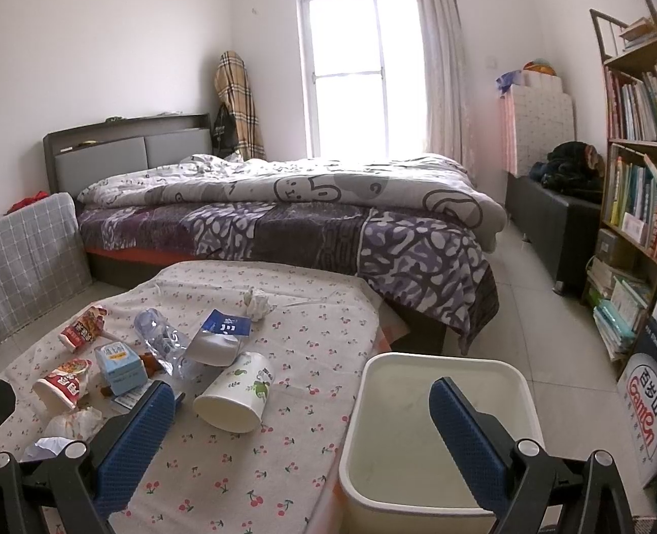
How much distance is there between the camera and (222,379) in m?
0.30

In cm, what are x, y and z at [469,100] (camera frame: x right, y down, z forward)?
(113.4, -133.8, 205.3)

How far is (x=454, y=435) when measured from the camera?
84 millimetres

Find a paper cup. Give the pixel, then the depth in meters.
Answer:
[235, 392], 0.276 meters

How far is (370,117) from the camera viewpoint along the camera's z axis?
8.353 ft

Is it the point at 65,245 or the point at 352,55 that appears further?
the point at 352,55

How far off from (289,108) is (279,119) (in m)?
0.15

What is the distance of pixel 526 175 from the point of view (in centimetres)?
168.3

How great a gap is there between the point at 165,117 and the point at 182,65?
0.58 m

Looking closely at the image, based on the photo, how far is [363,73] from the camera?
2.39 metres

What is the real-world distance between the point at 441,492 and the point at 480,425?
1.321ft

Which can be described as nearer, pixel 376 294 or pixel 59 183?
pixel 376 294

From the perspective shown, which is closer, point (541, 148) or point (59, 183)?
point (59, 183)

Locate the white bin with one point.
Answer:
(436, 448)

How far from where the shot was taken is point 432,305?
0.60 m

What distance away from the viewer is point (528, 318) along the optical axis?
928 millimetres

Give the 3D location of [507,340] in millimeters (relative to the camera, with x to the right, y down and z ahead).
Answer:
(551, 209, 824)

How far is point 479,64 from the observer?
189.7cm

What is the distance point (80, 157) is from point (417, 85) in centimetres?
254.0
